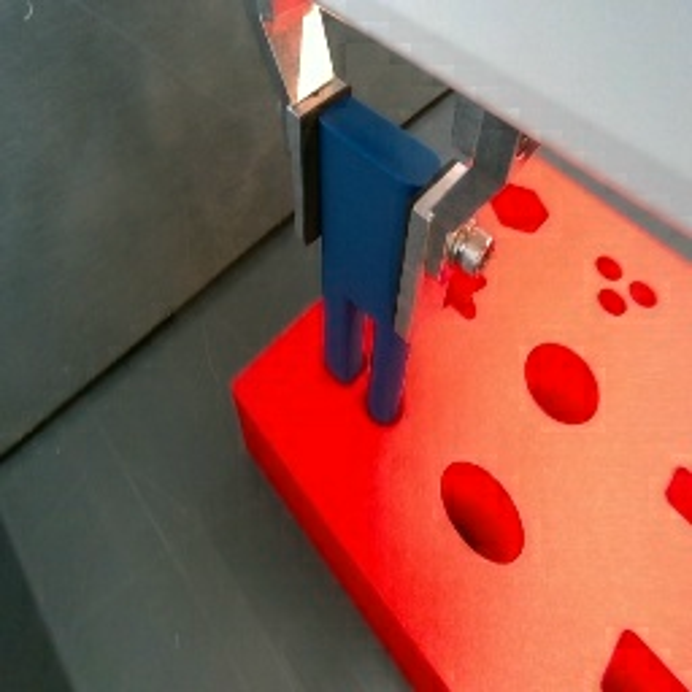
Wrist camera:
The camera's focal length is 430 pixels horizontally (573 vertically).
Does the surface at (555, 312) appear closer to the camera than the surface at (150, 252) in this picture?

Yes.

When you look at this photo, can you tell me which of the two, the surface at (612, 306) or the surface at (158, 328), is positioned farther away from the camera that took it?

The surface at (158, 328).

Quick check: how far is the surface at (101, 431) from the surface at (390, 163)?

~207mm.

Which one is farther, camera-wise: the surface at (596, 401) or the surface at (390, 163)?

The surface at (596, 401).

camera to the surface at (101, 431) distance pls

~239mm.

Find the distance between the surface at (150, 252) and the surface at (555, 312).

~239mm.

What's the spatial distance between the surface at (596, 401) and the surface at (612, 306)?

~56mm.

